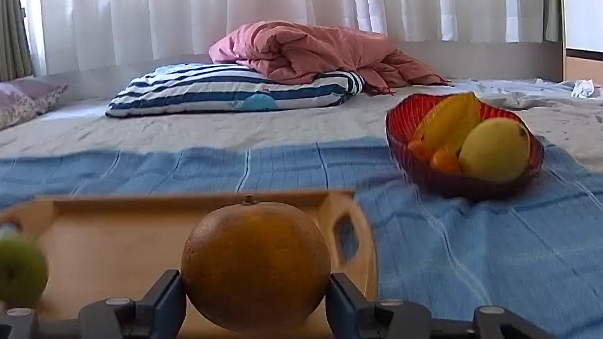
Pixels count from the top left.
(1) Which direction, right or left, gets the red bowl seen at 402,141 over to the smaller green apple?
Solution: left
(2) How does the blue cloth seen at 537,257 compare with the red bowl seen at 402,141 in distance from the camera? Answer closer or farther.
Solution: closer
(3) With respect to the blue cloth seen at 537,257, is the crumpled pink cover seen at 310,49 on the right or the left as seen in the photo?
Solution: left
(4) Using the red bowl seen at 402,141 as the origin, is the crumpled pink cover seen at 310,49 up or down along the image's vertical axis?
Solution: up
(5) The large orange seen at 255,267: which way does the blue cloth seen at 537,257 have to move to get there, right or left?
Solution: left
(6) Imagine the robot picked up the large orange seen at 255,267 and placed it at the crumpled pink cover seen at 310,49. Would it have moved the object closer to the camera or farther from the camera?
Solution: farther
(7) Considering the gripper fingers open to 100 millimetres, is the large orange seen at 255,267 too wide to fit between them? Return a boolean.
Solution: false
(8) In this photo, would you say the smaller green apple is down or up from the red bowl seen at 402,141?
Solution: down
